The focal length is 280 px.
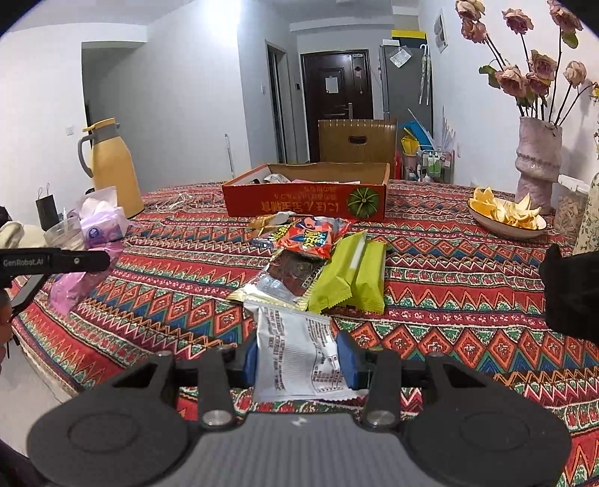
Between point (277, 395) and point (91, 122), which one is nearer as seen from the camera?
point (277, 395)

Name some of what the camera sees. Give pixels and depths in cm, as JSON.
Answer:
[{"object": "white printed snack packet", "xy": [299, 359], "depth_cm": 12.5}, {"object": "red-orange bag", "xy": [307, 235], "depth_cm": 36.8}, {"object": "open red cardboard box", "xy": [305, 200], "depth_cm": 50.2}, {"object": "dark foil bag", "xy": [288, 273], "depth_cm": 34.2}]

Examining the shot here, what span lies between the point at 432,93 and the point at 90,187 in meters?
3.75

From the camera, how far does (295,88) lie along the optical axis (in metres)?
3.90

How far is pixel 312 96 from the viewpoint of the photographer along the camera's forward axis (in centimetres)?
417.8

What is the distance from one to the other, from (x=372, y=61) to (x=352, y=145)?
3790mm

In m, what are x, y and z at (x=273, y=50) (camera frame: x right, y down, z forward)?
(-0.385, -3.111, 3.018)

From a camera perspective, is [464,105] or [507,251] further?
[464,105]

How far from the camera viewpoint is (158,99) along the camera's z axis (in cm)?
265.8

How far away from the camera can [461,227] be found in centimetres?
43.8

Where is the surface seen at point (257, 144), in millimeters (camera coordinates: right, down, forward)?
(-510, -1467, 2996)

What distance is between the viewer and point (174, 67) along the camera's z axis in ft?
7.84

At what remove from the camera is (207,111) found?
2.63 m

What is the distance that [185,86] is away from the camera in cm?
250.7

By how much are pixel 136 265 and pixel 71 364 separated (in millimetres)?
229

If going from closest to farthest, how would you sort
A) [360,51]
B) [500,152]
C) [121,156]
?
[121,156] → [500,152] → [360,51]

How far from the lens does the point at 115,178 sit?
24.59 inches

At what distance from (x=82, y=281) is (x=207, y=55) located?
327.2 centimetres
